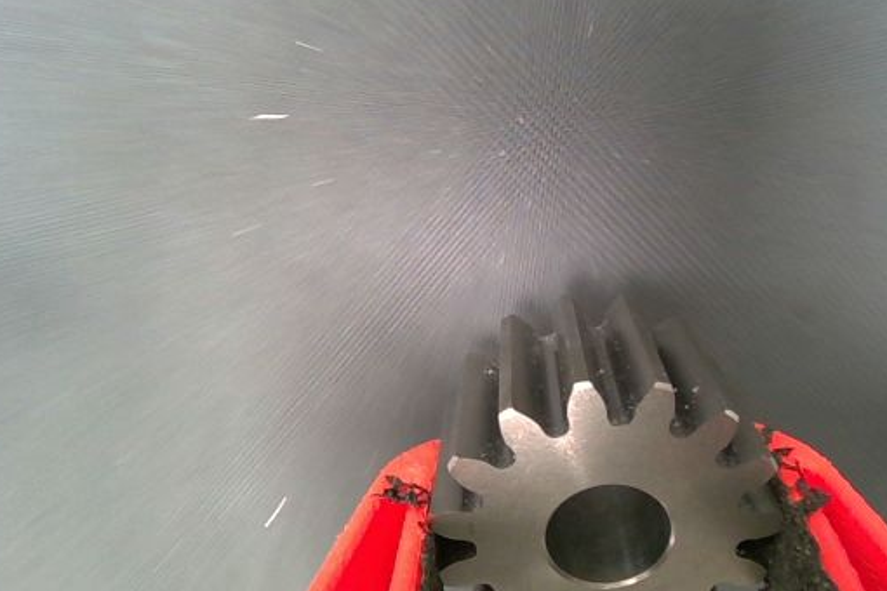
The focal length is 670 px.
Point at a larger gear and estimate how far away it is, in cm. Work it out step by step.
Location: (607, 468)
Edges: (454, 451), (777, 514)
Apparent size = √((777 - 454)² + (514 - 451)²) = 329 px
True size ≈ 3.8 cm
Depth = focal length · true size / apparent size = 670 · 3.8 / 329 = 7.7 cm
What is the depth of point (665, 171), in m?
0.10
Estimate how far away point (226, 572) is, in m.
0.12
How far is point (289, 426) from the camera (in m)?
0.11
